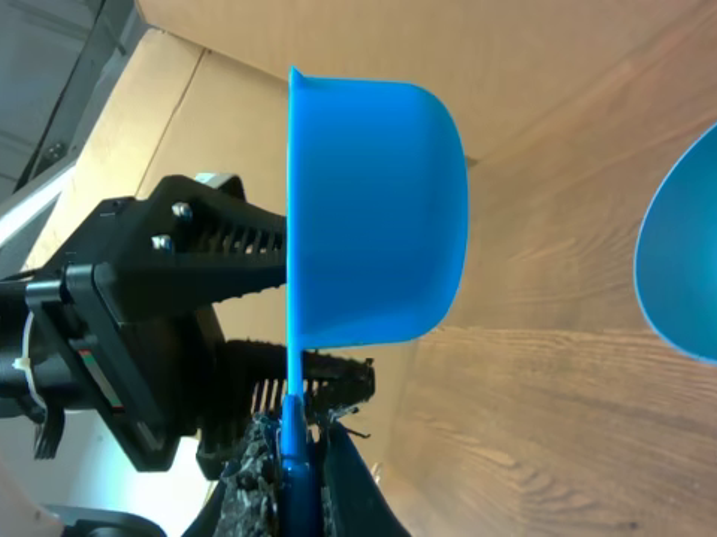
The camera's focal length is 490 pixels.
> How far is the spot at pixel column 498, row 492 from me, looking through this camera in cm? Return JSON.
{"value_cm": 60.2}
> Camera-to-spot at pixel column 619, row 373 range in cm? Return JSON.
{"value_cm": 48.4}
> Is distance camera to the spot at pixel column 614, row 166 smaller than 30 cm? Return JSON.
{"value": false}
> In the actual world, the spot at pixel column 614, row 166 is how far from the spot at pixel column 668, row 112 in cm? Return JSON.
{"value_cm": 7.7}
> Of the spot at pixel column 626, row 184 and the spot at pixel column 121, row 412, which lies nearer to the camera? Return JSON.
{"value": "spot at pixel column 121, row 412"}
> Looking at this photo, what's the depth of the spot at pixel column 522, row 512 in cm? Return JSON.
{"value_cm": 54.9}
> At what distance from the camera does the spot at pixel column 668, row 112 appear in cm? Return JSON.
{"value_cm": 54.1}
